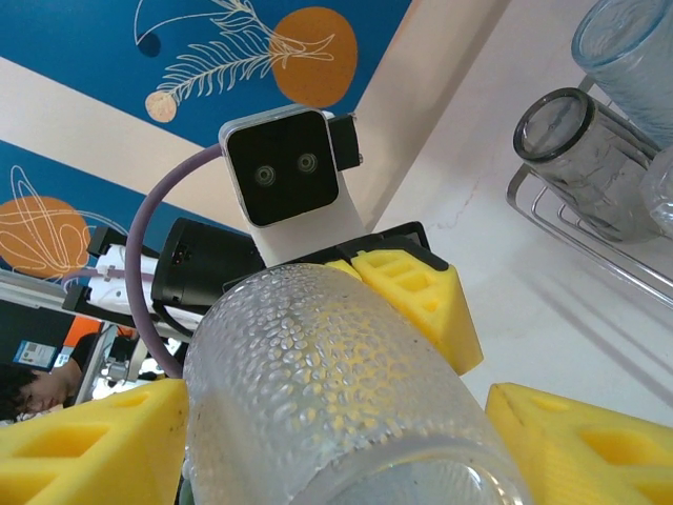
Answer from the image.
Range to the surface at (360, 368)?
approximately 7.8 centimetres
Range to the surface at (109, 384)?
approximately 93.1 centimetres
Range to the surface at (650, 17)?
approximately 26.6 centimetres
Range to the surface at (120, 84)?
approximately 65.7 centimetres
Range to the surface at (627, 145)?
approximately 29.9 centimetres
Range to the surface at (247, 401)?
approximately 7.9 centimetres
